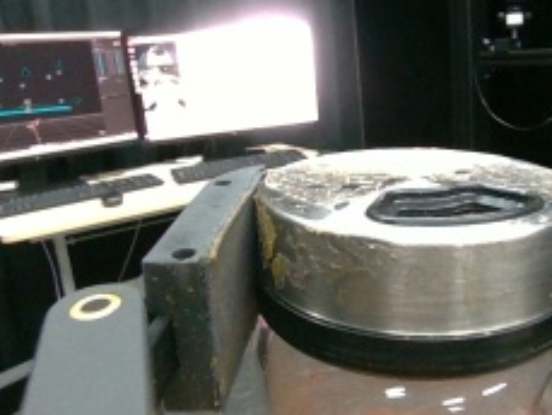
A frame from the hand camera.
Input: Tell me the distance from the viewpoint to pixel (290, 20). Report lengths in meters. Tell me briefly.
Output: Depth: 2.17 metres.
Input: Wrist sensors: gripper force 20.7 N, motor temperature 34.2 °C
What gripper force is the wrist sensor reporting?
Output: The reported gripper force is 20.7 N.
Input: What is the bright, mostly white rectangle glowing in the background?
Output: It is a computer monitor that is switched on.
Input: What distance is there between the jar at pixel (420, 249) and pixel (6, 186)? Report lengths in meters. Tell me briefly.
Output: They're about 2.08 metres apart.
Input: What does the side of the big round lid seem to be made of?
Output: It seems to be made of shiny, brushed metal.
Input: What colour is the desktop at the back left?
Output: Pale cream
